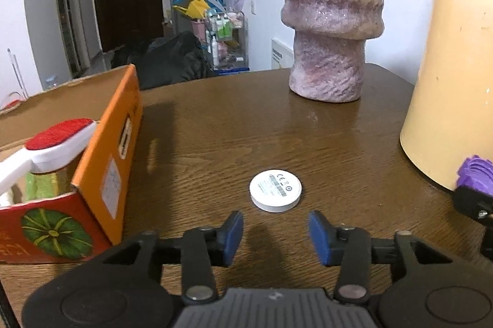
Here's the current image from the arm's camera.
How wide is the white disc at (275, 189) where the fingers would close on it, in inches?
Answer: Roughly 1.6 in.
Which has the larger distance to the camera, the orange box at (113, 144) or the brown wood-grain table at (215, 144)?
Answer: The brown wood-grain table.
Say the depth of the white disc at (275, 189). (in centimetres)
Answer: Roughly 20.3 cm.
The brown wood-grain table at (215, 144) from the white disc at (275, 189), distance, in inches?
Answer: Roughly 3.7 in.
